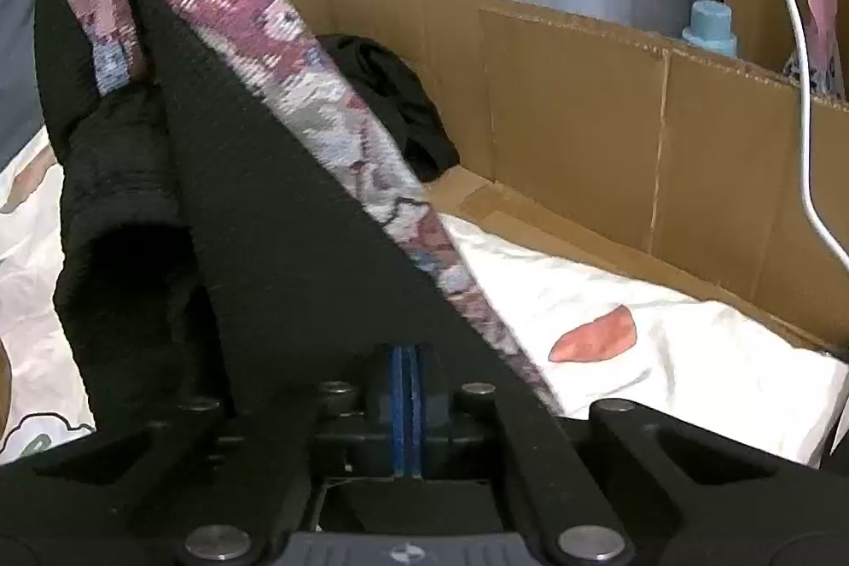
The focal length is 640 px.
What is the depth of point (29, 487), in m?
0.058
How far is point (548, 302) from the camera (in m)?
0.539
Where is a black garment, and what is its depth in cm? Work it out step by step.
Location: (389, 85)
Edges: (350, 35), (447, 168)
Apparent span = sqrt((447 - 350)**2 + (168 - 35)**2) = 165 px
Actual span ~ 20.2 cm
Distance = focal length * actual span / apparent span = 640 * 20.2 / 165 = 78.4 cm
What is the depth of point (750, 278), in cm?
50.0
